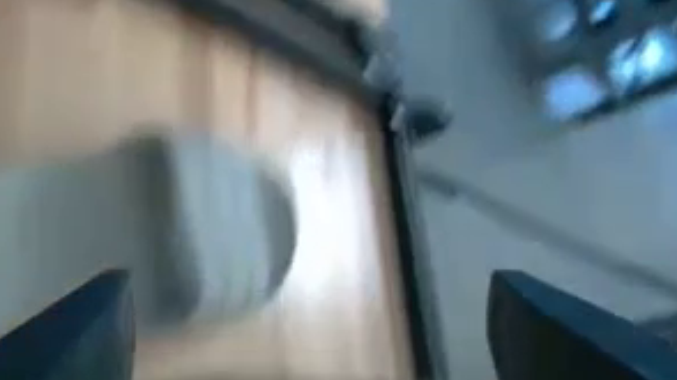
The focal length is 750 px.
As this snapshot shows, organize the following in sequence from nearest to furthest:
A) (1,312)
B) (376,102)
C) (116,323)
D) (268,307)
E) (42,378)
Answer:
(42,378) → (116,323) → (1,312) → (268,307) → (376,102)

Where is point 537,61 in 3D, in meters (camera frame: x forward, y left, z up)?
(3.318, -0.846, 0.556)

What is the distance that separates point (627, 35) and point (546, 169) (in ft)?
2.32

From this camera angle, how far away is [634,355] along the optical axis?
0.262 feet

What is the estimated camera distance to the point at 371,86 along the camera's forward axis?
60.9 cm

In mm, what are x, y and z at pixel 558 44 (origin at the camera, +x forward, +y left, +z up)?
(3329, -936, 627)

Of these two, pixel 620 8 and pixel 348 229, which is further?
pixel 620 8

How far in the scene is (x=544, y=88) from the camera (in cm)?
327.7

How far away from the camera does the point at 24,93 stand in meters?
0.38

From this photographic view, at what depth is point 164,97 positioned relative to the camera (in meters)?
0.46

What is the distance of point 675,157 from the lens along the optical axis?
164.68 inches

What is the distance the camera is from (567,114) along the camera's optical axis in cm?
334.7

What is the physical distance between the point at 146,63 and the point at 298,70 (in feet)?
0.48

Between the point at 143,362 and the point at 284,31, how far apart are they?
0.893 feet

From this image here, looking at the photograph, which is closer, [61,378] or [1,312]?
[61,378]

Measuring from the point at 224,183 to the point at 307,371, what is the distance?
6.23 inches

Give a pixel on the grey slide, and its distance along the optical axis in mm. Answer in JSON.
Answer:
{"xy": [81, 233], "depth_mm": 347}

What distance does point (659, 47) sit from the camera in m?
3.29
